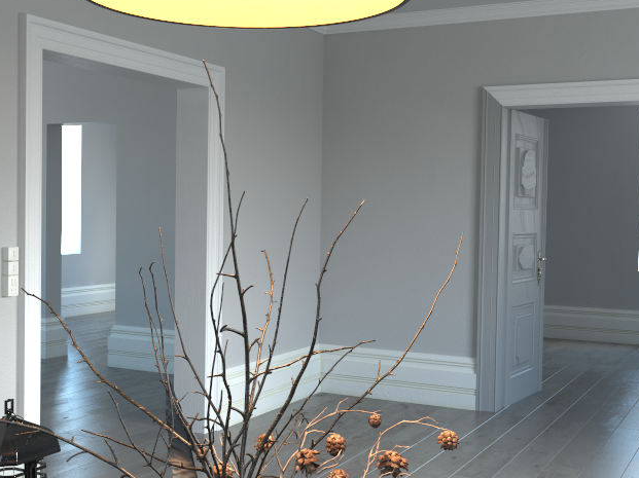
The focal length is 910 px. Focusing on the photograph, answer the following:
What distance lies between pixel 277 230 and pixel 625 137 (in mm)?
5044

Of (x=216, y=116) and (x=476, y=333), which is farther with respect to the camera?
(x=476, y=333)

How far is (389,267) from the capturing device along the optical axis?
21.5 ft

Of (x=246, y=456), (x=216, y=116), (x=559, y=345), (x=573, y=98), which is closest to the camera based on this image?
(x=246, y=456)

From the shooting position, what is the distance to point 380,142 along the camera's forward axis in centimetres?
657

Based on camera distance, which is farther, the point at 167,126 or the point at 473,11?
the point at 167,126

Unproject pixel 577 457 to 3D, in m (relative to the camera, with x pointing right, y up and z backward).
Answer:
(1.43, -1.21, -5.10)

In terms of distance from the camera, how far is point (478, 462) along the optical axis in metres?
4.96

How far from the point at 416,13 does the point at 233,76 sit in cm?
151

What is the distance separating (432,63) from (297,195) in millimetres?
1317

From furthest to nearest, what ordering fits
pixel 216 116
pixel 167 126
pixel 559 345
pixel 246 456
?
pixel 559 345 → pixel 167 126 → pixel 216 116 → pixel 246 456

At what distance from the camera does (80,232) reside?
37.1 ft

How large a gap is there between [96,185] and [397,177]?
6064 millimetres

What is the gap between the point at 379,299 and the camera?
6.60 meters

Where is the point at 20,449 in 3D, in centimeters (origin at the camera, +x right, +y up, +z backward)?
(-111, -78, -335)

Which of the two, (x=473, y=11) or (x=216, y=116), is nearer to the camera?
(x=216, y=116)

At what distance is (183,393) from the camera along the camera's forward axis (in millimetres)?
5498

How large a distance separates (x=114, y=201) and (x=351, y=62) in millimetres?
6026

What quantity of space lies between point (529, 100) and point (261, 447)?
5096 millimetres

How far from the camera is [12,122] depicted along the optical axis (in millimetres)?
4002

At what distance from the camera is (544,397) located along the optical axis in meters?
6.77

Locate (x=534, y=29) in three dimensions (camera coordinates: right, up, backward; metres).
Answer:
(1.42, 1.38, -6.07)

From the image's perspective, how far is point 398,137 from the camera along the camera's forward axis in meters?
6.51
